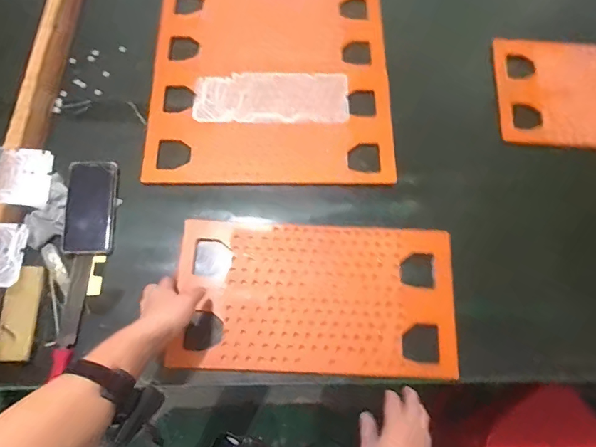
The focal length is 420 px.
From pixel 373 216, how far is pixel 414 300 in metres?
0.161

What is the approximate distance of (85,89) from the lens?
0.805 metres

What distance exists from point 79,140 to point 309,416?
84.7 centimetres

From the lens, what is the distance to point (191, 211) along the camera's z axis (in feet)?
2.373

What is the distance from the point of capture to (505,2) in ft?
3.796

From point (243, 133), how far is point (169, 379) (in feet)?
1.394

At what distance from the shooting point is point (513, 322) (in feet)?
2.121

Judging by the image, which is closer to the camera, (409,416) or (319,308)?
(409,416)

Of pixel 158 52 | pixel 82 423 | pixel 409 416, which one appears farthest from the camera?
pixel 158 52

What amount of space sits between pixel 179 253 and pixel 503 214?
0.561 metres

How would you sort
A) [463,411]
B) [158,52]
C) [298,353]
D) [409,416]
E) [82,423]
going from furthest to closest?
[463,411]
[158,52]
[298,353]
[409,416]
[82,423]

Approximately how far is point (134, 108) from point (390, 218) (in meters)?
0.512

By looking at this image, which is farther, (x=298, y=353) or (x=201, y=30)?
(x=201, y=30)

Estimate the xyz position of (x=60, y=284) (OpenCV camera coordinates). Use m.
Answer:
(-0.367, 0.096, 0.656)

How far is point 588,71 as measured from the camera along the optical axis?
785 mm

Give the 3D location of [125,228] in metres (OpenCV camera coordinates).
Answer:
(-0.282, 0.011, 0.699)

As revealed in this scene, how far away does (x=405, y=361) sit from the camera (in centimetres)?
60.1

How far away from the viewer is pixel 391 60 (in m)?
1.163

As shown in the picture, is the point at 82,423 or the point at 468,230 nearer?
the point at 82,423

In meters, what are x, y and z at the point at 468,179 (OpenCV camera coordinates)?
(0.318, -0.081, 0.766)

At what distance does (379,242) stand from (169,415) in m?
0.842

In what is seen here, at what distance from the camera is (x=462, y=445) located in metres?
0.921

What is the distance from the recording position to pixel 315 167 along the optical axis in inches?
28.82
